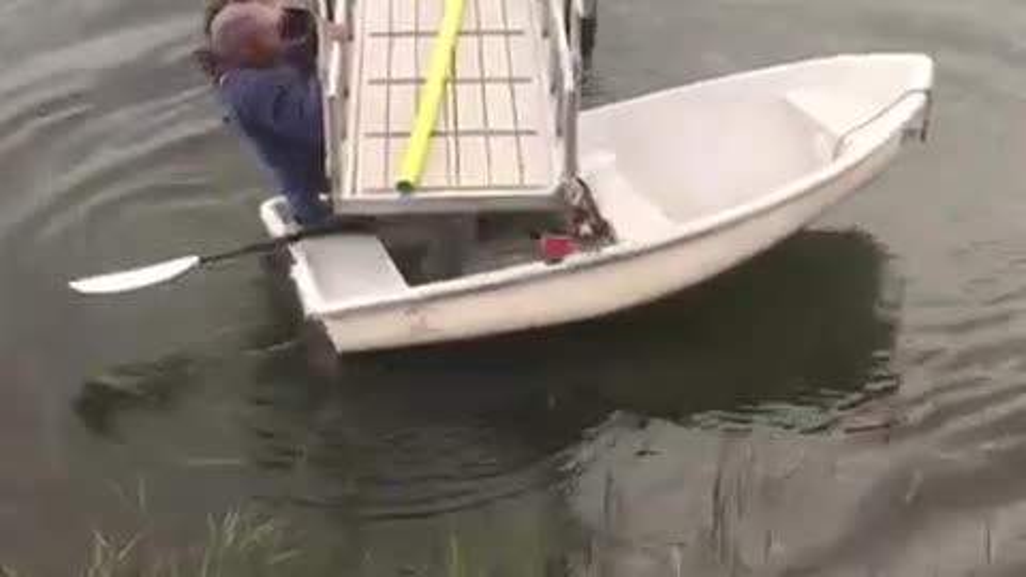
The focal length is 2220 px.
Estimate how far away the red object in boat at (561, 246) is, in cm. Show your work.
Endpoints: (537, 244), (580, 247)
Real span ≈ 15.6 cm
Span in the image = √((580 − 537)² + (247 − 244)²) = 43 px
Distance from the camera = focal length × real span / span in the image = 2220 × 15.6 / 43 = 805.4 cm
